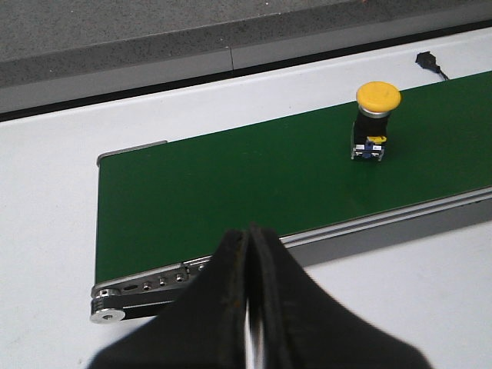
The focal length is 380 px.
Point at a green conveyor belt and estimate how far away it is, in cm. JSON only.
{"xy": [284, 174], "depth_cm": 38.2}
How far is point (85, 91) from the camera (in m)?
0.57
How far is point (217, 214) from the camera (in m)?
0.36
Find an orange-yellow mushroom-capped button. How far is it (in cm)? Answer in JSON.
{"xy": [377, 96], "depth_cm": 33.6}
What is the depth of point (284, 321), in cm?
6.4
